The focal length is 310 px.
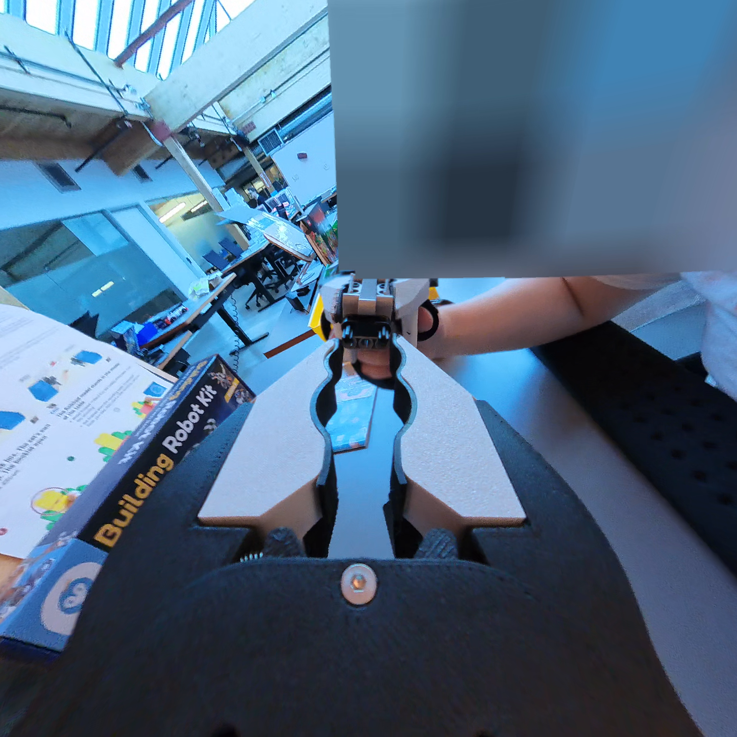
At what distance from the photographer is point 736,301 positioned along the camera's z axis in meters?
0.229

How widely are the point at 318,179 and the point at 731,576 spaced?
4.223 m

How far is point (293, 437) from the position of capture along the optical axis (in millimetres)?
83

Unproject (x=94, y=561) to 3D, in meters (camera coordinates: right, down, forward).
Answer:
(-0.216, 0.152, 0.244)

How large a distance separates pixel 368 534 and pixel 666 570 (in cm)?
26.8

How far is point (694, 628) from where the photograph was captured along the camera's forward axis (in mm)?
207

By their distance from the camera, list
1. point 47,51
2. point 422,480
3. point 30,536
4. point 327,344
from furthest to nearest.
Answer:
point 47,51 > point 30,536 > point 327,344 > point 422,480

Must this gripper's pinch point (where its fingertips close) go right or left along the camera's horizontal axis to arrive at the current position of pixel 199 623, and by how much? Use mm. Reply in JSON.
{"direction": "left", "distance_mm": 25}

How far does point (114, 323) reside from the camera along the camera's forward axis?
4.524 metres

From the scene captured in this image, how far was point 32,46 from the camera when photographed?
355.9 centimetres

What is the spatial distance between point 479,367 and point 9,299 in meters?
3.457

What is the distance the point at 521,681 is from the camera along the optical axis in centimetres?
4.1

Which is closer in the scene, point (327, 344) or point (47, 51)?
point (327, 344)

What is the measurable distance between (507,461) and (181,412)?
379 millimetres

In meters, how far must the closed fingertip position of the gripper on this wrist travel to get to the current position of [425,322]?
0.128

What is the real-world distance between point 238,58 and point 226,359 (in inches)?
188.87

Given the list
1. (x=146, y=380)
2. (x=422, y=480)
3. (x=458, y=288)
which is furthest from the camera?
(x=458, y=288)

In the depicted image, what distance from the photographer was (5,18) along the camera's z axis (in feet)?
11.170

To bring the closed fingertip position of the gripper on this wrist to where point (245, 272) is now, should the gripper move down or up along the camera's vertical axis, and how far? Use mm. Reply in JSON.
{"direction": "up", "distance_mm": 1473}

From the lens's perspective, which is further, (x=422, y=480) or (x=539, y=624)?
(x=422, y=480)

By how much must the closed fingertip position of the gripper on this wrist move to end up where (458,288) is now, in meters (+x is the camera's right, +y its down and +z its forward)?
(0.208, -0.170, 0.562)

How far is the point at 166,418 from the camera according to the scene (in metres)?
0.341

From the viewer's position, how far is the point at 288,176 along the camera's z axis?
3594 millimetres

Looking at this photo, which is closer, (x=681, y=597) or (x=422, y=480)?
(x=422, y=480)

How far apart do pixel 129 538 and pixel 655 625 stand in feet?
1.070

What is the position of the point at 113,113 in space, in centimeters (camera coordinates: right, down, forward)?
(-366.2, -365.7, 443.9)

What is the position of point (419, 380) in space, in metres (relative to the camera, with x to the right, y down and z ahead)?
(0.017, 0.004, 0.104)
